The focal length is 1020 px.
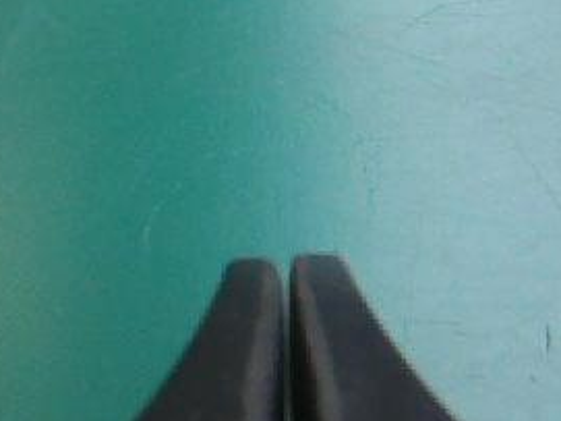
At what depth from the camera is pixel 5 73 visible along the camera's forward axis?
13.32 inches

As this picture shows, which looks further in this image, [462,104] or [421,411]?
[462,104]

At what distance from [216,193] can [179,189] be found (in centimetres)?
1.2

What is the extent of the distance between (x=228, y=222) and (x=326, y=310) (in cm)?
20.2

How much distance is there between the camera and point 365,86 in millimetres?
329

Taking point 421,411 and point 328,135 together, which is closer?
point 421,411

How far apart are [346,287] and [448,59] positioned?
237 mm

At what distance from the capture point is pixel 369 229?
0.30 m

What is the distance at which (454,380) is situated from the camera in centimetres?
27.5

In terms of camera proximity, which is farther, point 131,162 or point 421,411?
point 131,162

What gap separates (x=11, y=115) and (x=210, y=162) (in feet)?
0.23

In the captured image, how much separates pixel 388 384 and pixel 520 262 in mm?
211

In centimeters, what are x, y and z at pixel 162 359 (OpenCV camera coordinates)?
(-3.1, 3.9, 28.1)

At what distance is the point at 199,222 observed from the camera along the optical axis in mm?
304

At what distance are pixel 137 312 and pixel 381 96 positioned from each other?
103mm

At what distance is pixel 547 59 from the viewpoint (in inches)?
13.08

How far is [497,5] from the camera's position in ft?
1.14

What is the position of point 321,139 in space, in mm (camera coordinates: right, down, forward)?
(13, -22, 318)

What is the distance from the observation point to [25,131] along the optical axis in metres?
0.33

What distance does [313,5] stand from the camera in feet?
1.15

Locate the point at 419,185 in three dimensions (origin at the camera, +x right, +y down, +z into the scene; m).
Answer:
(0.041, -0.008, 0.308)
